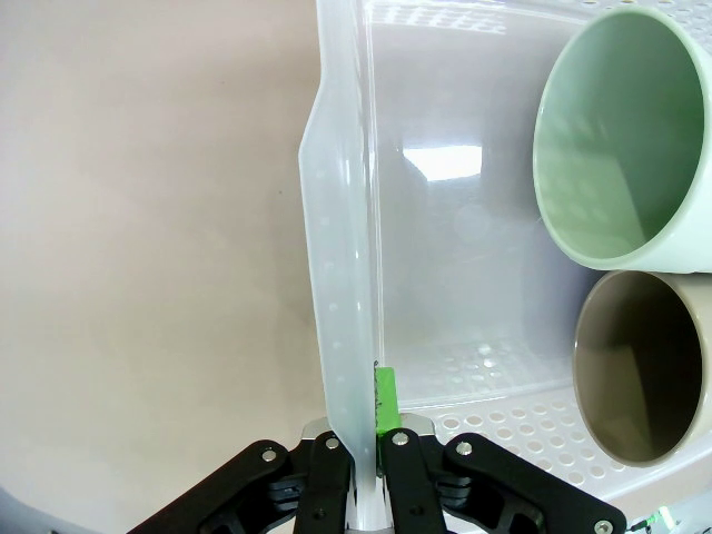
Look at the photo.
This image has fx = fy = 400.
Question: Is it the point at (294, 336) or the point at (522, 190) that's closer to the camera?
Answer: the point at (522, 190)

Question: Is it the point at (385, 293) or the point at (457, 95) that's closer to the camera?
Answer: the point at (457, 95)

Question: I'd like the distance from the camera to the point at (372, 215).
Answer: about 6.6 inches

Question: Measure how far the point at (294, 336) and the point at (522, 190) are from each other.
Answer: about 5.0 inches

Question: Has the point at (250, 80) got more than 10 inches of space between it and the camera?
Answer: no

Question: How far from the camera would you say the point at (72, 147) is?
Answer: about 6.2 inches

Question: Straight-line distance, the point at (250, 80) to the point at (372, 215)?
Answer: about 3.0 inches

